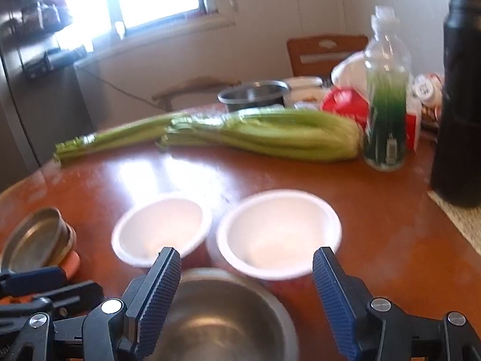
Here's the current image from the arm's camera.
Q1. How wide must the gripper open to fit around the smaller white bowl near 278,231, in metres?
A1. 0.111 metres or so.

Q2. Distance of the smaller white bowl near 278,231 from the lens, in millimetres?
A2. That's 287 millimetres.

